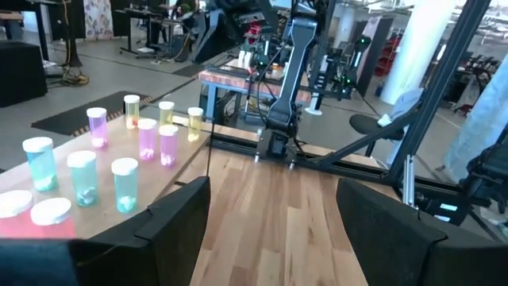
Relative to the gripper, how far over to the left or right is the white cap at (17,202)? Roughly is fine. left: 0.21 m
How far above or below the gripper's pointing line does the white cap at (17,202) sit in the in-hand camera? Roughly is fine. down: 0.06 m
Range to the white cap at (17,202)? Roughly is fine. 0.21 m
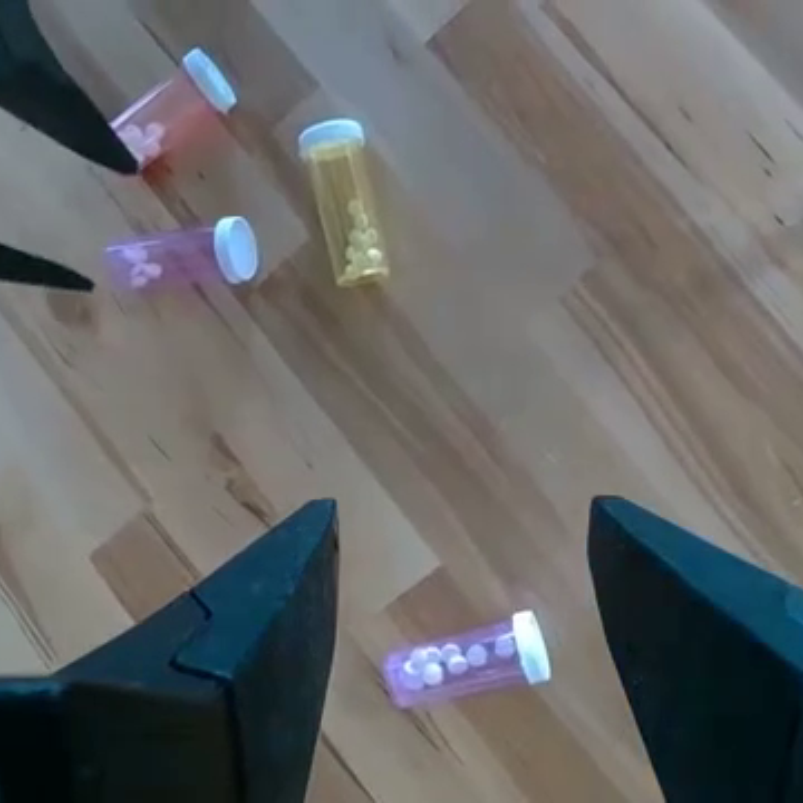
Relative to the gripper, how far over to the left or right is the yellow bottle at (331,143)? Roughly is fine. left: 0.04 m
How far above or below the gripper's pointing line does the white cap at (206,76) sit in the in-hand camera? Roughly is fine. up: 0.08 m
Range to the pink bottle at (177,112)? Roughly is fine. 0.32 m
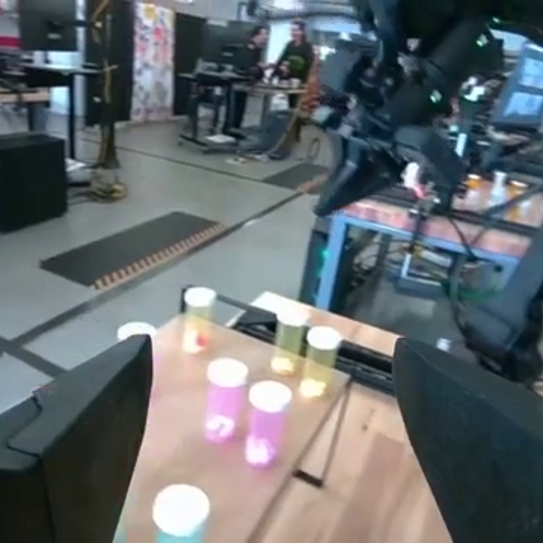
Relative to the gripper, how far over to the left or right is the white cap at (180,510)? Roughly is fine. left: 0.04 m
How far above or below the gripper's pointing line does the white cap at (180,510) sit in the in-hand camera? Roughly is fine. down: 0.14 m
Range to the white cap at (180,510)? Roughly is fine. 0.25 m
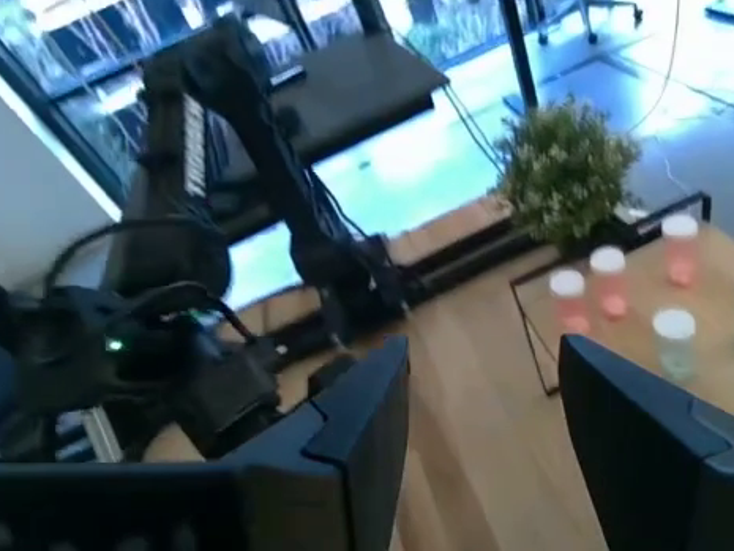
Relative to the gripper, how far over to the left or right is the white cap at (674,324)? Roughly is fine. right: 0.14 m
Range to the white cap at (674,324)? Roughly is fine. 0.34 m
